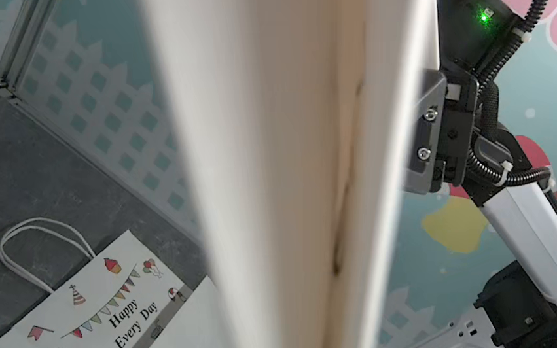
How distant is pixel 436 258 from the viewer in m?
0.789

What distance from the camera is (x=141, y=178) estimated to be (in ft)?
3.019

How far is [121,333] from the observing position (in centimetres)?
62.0

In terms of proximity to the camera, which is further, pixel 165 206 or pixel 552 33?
pixel 165 206

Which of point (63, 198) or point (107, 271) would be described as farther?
point (63, 198)

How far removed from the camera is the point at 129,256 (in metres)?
0.711

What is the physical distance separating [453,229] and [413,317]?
18.9 cm

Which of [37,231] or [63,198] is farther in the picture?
[63,198]

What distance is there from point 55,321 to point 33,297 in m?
0.046

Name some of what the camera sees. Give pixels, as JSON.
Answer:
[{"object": "white paper bag", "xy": [271, 54]}]

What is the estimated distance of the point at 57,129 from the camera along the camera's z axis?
93.6 centimetres

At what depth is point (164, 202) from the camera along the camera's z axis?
922 millimetres

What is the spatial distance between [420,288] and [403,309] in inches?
2.15

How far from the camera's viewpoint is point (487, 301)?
49.4cm

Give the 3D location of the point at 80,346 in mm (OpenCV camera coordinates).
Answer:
(-233, 191, 585)

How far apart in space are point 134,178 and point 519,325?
728mm

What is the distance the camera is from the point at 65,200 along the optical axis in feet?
2.450

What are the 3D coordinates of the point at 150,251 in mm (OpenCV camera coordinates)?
(-204, 115, 770)
